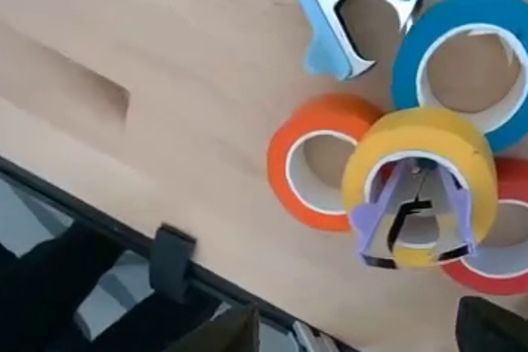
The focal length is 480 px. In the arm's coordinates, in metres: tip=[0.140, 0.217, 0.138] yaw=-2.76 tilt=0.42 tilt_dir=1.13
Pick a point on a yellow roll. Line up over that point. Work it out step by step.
Yellow roll: at (419, 181)
Spot straight below the gripper: (415, 149)
Offset right in the picture ≈ 0.003 m
Offset up in the picture ≈ -0.014 m
Picture right, in the arm's axes = (cos(yaw), sin(yaw)) = (cos(-2.76), sin(-2.76)) = (-0.928, -0.372)
Picture up, in the arm's axes = (-sin(yaw), cos(yaw)) = (0.372, -0.928)
Move = offset right * picture right + offset up * picture up = 0.003 * (-0.928, -0.372) + (-0.014) * (0.372, -0.928) = (-0.008, 0.012) m
Target = tip + move = (0.140, 0.217) + (-0.008, 0.012) = (0.132, 0.229) m
Distance to move = sqrt((-0.008)^2 + 0.012^2) = 0.014 m
Lined up before the move (within 0.02 m)? 0.014 < 0.02, so yes
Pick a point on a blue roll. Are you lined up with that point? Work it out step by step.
Blue roll: at (476, 68)
Spot straight below the gripper: (415, 149)
Offset right in the picture ≈ 0.017 m
Offset up in the picture ≈ 0.017 m
Picture right, in the arm's axes = (cos(yaw), sin(yaw)) = (cos(-2.76), sin(-2.76)) = (-0.928, -0.372)
Picture up, in the arm's axes = (-sin(yaw), cos(yaw)) = (0.372, -0.928)
Move = offset right * picture right + offset up * picture up = 0.017 * (-0.928, -0.372) + 0.017 * (0.372, -0.928) = (-0.009, -0.022) m
Target = tip + move = (0.140, 0.217) + (-0.009, -0.022) = (0.131, 0.195) m
Distance to move = sqrt((-0.009)^2 + (-0.022)^2) = 0.024 m
Lined up (within 0.02 m)? 0.024 >= 0.02, so no
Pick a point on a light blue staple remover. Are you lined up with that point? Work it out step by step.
Light blue staple remover: at (326, 24)
Spot straight below the gripper: (415, 149)
Offset right in the picture ≈ -0.045 m
Offset up in the picture ≈ 0.034 m
Picture right, in the arm's axes = (cos(yaw), sin(yaw)) = (cos(-2.76), sin(-2.76)) = (-0.928, -0.372)
Picture up, in the arm's axes = (-sin(yaw), cos(yaw)) = (0.372, -0.928)
Move = offset right * picture right + offset up * picture up = -0.045 * (-0.928, -0.372) + 0.034 * (0.372, -0.928) = (0.054, -0.015) m
Target = tip + move = (0.140, 0.217) + (0.054, -0.015) = (0.194, 0.202) m
Distance to move = sqrt(0.054^2 + (-0.015)^2) = 0.056 m
Lined up (within 0.02 m)? 0.056 >= 0.02, so no
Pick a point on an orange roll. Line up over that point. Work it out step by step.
Orange roll: at (320, 164)
Spot straight below the gripper: (415, 149)
Offset right in the picture ≈ -0.051 m
Offset up in the picture ≈ -0.038 m
Picture right, in the arm's axes = (cos(yaw), sin(yaw)) = (cos(-2.76), sin(-2.76)) = (-0.928, -0.372)
Picture up, in the arm's axes = (-sin(yaw), cos(yaw)) = (0.372, -0.928)
Move = offset right * picture right + offset up * picture up = -0.051 * (-0.928, -0.372) + (-0.038) * (0.372, -0.928) = (0.033, 0.054) m
Target = tip + move = (0.140, 0.217) + (0.033, 0.054) = (0.173, 0.271) m
Distance to move = sqrt(0.033^2 + 0.054^2) = 0.063 m
Lined up before the move (within 0.02 m)? 0.063 >= 0.02, so no
